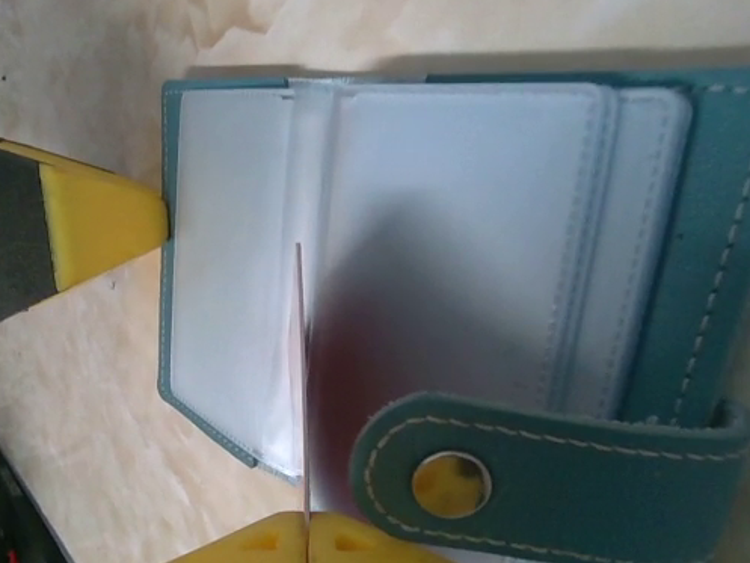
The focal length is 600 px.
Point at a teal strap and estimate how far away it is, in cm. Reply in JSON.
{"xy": [627, 500], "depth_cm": 7.1}
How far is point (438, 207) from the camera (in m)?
0.11
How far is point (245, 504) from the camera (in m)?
0.19
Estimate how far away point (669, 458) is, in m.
0.07
